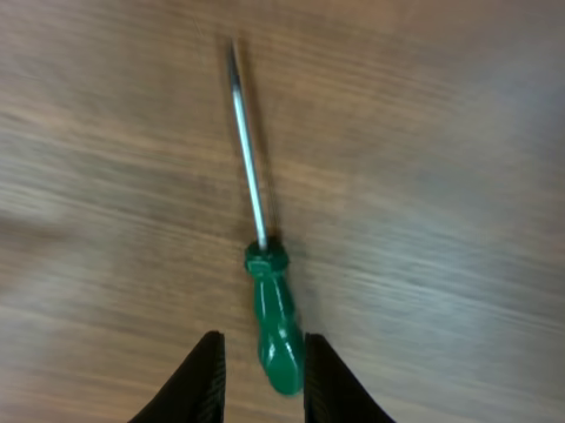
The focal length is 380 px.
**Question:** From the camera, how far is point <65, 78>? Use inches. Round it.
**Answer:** Roughly 4 inches.

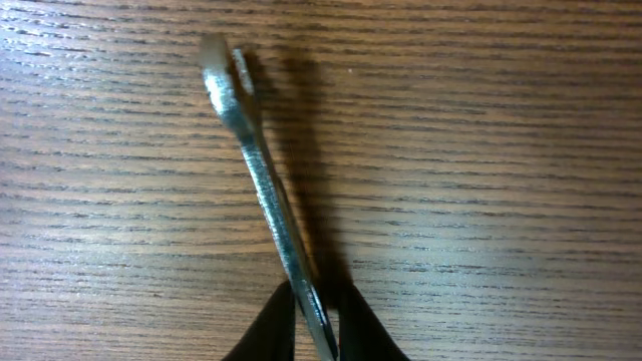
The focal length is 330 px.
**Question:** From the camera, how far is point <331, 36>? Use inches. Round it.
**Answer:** Roughly 3 inches.

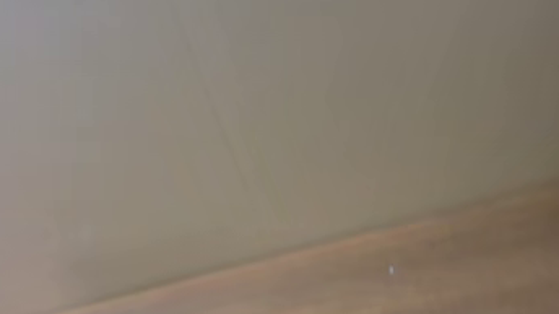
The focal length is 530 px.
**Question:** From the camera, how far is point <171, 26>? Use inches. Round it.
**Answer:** Roughly 24 inches.

